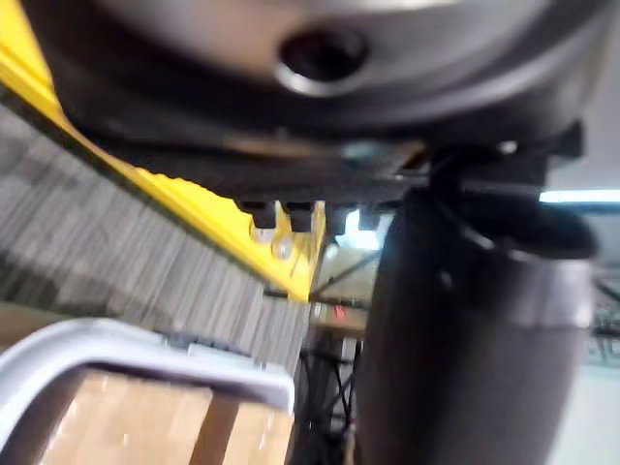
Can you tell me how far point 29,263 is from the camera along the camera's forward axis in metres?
0.577

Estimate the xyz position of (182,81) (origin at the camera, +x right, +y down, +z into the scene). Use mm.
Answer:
(-21, -26, 44)

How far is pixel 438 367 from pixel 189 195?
0.707 meters

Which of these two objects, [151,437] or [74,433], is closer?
[74,433]

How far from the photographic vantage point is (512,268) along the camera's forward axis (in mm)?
45

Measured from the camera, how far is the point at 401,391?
0.062 m

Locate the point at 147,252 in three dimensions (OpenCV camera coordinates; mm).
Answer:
(-490, 4, 816)

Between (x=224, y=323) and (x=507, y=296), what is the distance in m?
1.192

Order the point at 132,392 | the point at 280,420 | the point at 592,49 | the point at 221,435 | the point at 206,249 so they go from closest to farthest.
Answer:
1. the point at 592,49
2. the point at 132,392
3. the point at 221,435
4. the point at 280,420
5. the point at 206,249

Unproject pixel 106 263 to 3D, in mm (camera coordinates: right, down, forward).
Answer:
(-532, 30, 715)

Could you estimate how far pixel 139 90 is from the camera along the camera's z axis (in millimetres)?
44

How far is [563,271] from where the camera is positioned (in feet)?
0.141

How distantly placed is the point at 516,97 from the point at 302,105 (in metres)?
0.033

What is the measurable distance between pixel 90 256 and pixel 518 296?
33.80 inches

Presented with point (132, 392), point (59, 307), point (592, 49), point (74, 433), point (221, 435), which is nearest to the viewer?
point (592, 49)

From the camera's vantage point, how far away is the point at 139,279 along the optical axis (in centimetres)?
79.7

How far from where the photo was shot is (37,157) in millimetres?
582

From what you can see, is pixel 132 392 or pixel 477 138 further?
pixel 132 392

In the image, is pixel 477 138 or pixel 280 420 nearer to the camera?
pixel 477 138

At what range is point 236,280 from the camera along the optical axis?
1.187m

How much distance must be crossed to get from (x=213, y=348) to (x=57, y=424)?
0.643ft

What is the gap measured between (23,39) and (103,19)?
0.592 metres

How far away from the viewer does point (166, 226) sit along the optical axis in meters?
0.868
